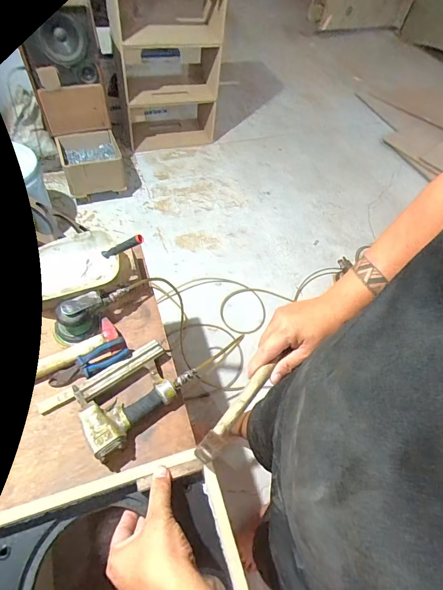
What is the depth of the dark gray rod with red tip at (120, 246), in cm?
77.3
